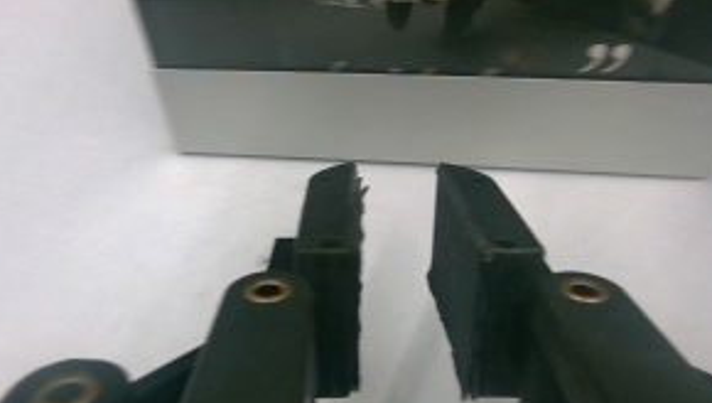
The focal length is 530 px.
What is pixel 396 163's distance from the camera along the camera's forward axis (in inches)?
6.36

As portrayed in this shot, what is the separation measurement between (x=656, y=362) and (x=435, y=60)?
94 mm

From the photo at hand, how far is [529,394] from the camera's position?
3.25 inches

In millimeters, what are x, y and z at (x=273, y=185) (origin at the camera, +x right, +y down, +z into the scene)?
(-24, -5, 160)

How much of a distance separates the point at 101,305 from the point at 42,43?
0.125 metres

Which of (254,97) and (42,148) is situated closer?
(254,97)

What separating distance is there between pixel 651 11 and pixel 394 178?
0.076 meters

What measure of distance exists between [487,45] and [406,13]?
0.070 ft

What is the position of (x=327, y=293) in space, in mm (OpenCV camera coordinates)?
(-4, 14, 79)

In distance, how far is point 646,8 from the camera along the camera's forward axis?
0.121 meters

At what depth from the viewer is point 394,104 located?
14.7cm

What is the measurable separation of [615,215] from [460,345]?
0.079m

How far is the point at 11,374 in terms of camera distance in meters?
0.132

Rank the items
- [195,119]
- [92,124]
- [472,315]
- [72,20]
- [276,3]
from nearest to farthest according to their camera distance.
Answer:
[472,315], [276,3], [195,119], [92,124], [72,20]

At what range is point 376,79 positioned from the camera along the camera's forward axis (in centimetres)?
14.2

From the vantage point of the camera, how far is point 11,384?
5.13 inches

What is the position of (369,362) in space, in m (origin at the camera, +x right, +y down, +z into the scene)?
(0.003, 0.039, 0.126)

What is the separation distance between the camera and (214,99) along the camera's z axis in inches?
6.07

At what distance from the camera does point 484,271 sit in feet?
0.264

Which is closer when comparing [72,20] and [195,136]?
[195,136]

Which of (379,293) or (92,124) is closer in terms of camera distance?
(379,293)

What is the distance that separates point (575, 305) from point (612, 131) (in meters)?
0.087

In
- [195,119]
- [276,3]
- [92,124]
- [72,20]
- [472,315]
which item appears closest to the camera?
[472,315]
